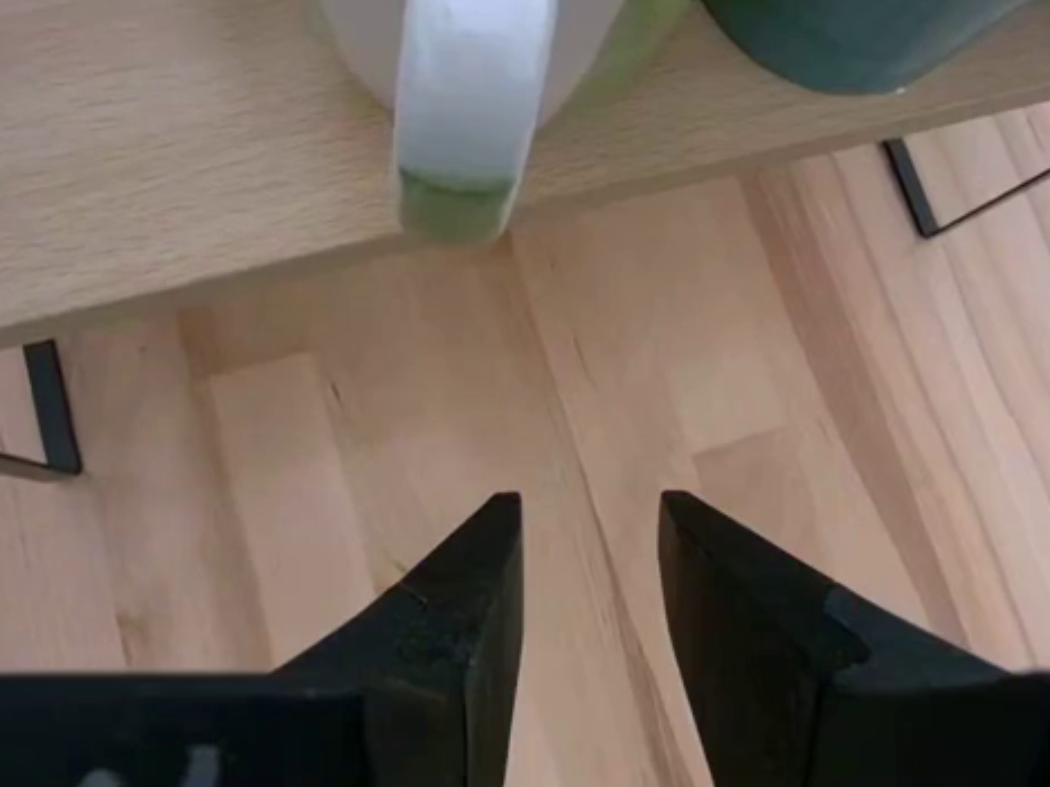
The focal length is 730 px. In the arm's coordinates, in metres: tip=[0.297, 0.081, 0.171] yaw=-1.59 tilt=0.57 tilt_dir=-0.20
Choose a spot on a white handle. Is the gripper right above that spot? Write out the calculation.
White handle: pixel (477, 25)
Going straight down, the gripper lands at: (501, 537)
Gap right in the picture ≈ -0.021 m
Gap up in the picture ≈ 0.048 m
Picture right, in the arm's axes = (cos(yaw), sin(yaw)) = (cos(-1.59), sin(-1.59)) = (-0.019, -1.000)
Picture up, in the arm's axes = (-sin(yaw), cos(yaw)) = (1.000, -0.019)
Move = gap right * picture right + gap up * picture up = -0.021 * (-0.019, -1.000) + 0.048 * (1.000, -0.019) = (0.048, 0.020) m
New position = tip + move = (0.297, 0.081) + (0.048, 0.020) = (0.345, 0.101) m
Distance to move = sqrt(0.048^2 + 0.020^2) = 0.052 m
Lined up (within 0.02 m)? 0.052 >= 0.02, so no
